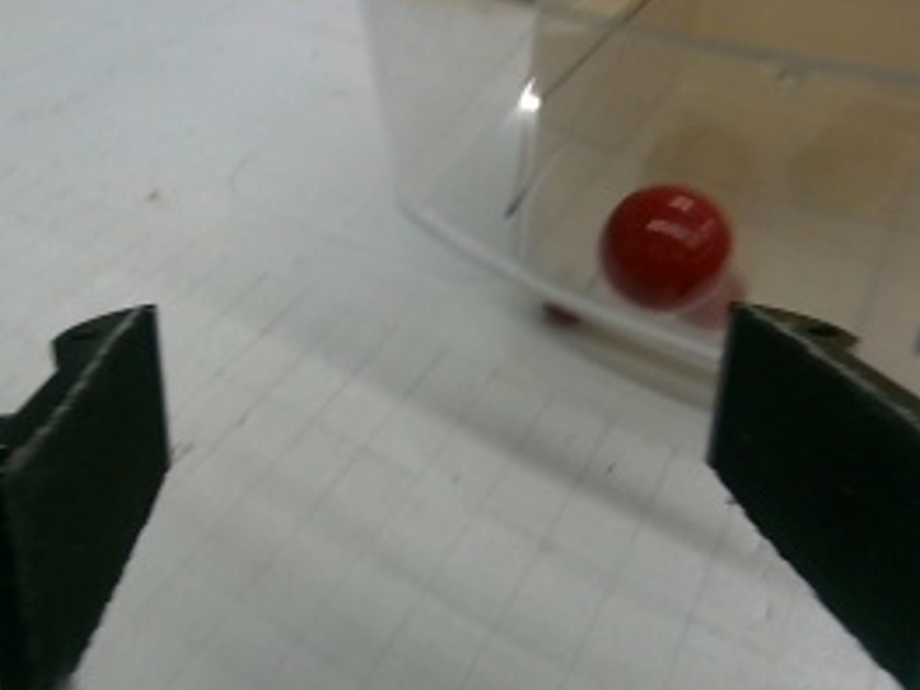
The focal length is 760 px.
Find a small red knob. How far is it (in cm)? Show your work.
Location: (666, 246)
Opposite edges: (664, 187), (664, 309)
Apparent span = 309 - 187 = 122 px
Physical span ~ 3.0 cm
Depth = focal length * physical span / apparent span = 760 * 3.0 / 122 = 18.7 cm
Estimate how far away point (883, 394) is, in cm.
7.4
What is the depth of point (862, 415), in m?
0.075
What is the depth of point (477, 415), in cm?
23.3
